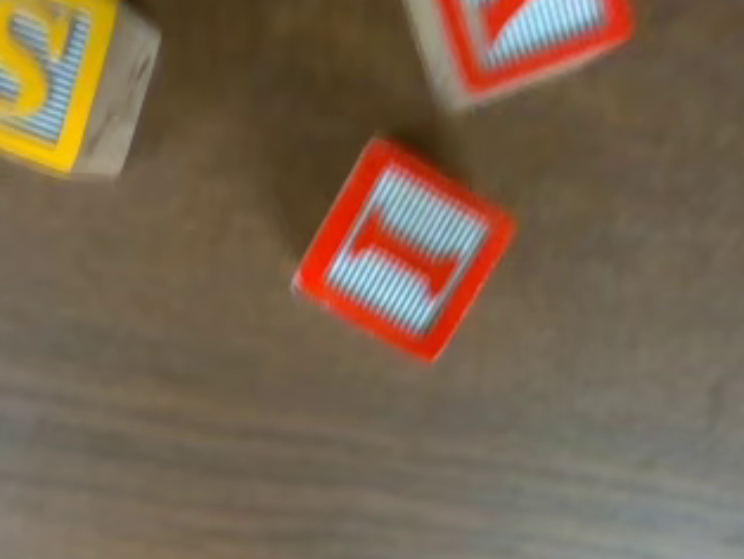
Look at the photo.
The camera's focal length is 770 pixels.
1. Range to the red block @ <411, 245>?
Approx. 13.9 cm
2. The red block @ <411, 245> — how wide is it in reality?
Approx. 3.1 cm
